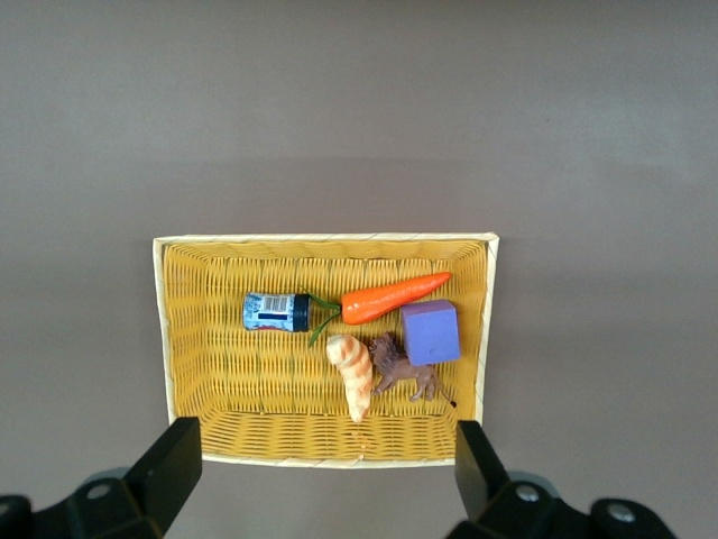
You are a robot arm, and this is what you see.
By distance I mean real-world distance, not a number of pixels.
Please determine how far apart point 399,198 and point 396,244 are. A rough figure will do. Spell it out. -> Eighty-two millimetres
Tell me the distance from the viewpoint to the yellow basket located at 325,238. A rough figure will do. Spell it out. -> Four hundred fifty-three millimetres
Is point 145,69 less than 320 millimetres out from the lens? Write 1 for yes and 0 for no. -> 0
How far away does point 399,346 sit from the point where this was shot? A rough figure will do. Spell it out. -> Five hundred thirty-nine millimetres
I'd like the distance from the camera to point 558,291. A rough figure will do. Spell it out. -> Five hundred forty-four millimetres
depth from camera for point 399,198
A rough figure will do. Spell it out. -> Five hundred twenty-seven millimetres
